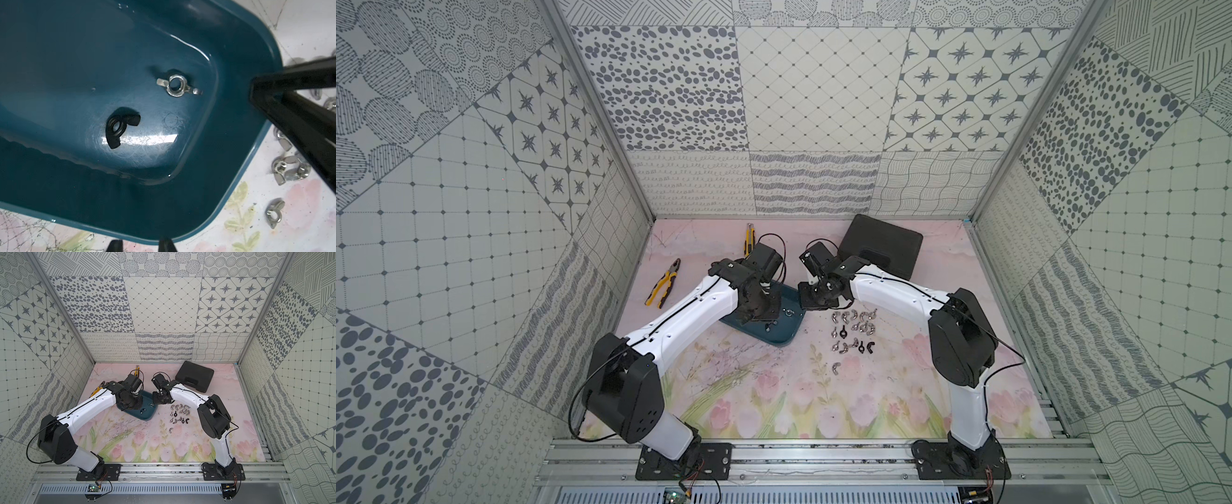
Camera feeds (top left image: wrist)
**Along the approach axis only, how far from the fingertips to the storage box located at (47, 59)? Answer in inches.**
4.9 in.

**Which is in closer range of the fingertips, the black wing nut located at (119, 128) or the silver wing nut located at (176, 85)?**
The black wing nut.

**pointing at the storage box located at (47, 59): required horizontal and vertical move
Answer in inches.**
3.2 in to the left, then 2.4 in up.

